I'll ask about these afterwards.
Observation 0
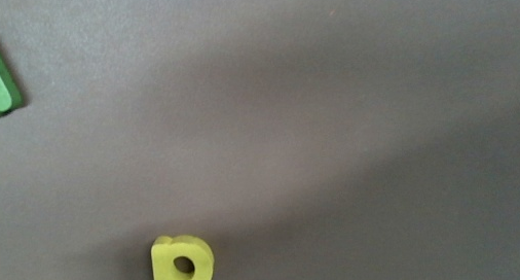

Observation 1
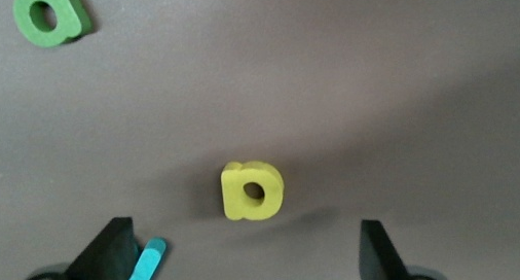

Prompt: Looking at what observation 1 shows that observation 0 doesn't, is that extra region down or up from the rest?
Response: down

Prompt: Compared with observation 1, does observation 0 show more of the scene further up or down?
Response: up

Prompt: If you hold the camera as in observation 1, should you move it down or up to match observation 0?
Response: up

